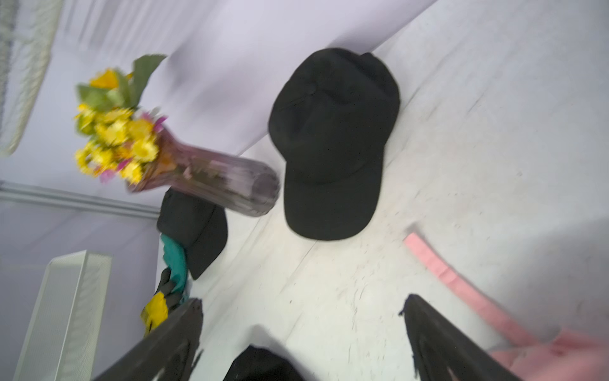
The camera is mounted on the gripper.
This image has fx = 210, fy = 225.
The camera is separated from the surface at 487,279 by 8.2 inches.
By my estimate, the surface at 165,147 is 10.3 inches from the camera.
Along the camera's viewing axis, the surface at 486,88 is 9.6 inches out.
Along the camera's viewing axis, the surface at 287,283 is 14.0 inches out.
Looking through the camera, the surface at 391,164 is about 11.6 inches away.
The camera sees the surface at 432,99 at a depth of 11.0 inches.
In this image, the depth of the surface at 499,241 is roughly 8.2 inches.
